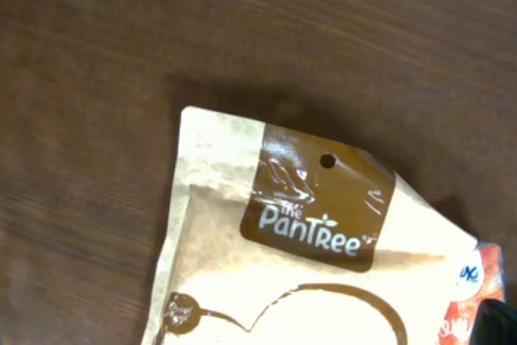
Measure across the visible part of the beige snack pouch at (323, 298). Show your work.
Real size: about 15.1 cm
Edge pixels: (157, 265), (440, 322)
Size in pixels = sqrt((440 - 157)^2 + (322 - 265)^2) = 289 px
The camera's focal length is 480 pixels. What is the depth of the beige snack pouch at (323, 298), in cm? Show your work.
Distance from the camera = focal length * real size / size in pixels = 480 * 15.1 / 289 = 25.1 cm
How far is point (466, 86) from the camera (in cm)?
27.1
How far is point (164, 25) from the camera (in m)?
0.276
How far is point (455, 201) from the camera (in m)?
0.269
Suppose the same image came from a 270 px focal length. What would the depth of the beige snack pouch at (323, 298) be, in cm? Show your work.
Distance from the camera = focal length * real size / size in pixels = 270 * 15.1 / 289 = 14.1 cm
